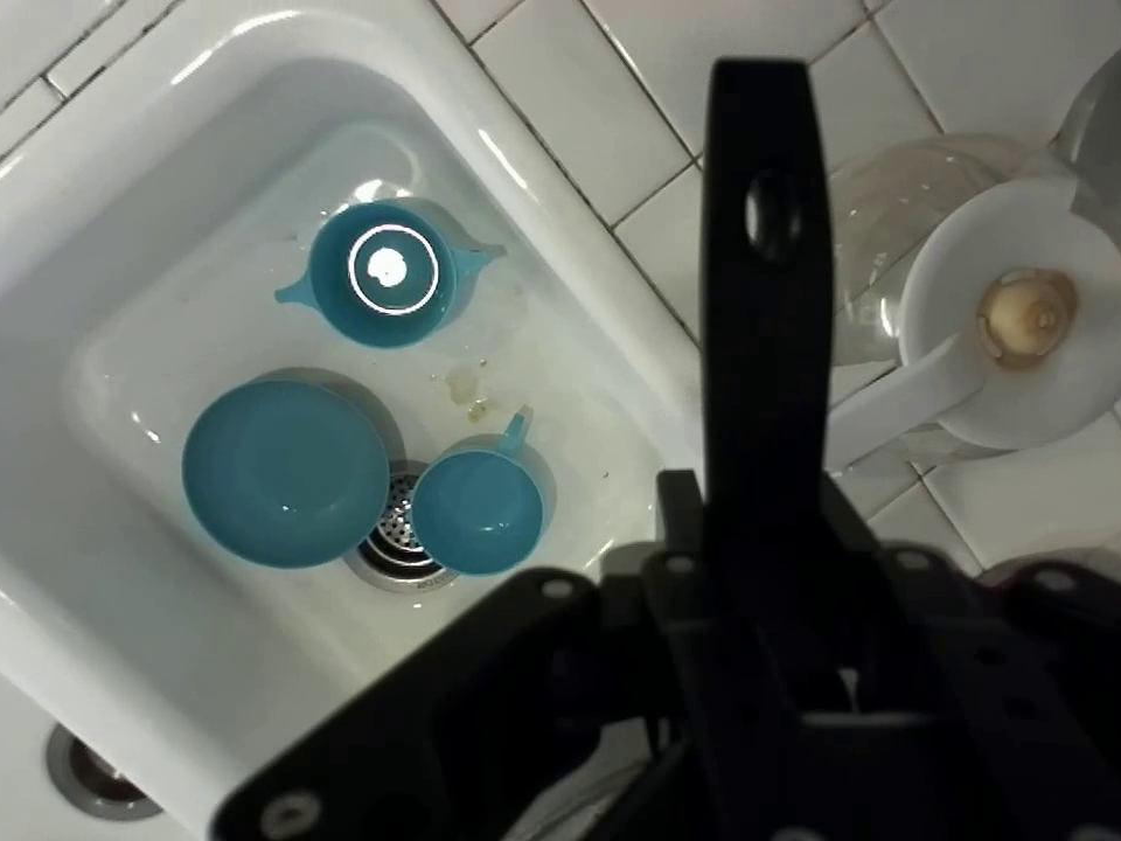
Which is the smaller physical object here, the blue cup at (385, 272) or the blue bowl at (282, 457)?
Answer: the blue cup
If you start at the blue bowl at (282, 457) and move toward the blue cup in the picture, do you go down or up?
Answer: up
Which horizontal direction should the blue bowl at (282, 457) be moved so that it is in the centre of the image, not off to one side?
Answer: right
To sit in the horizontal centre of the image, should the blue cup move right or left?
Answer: right
